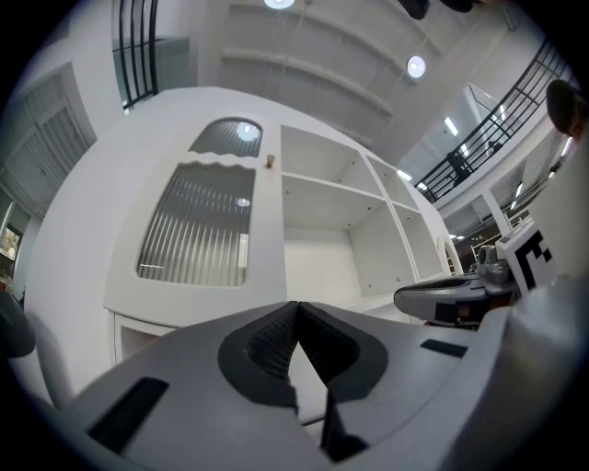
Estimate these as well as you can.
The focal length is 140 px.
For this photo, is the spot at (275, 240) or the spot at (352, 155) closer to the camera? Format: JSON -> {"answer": "spot at (275, 240)"}
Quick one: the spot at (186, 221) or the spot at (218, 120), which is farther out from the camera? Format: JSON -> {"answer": "spot at (218, 120)"}
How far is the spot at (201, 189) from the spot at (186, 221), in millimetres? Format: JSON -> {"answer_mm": 73}
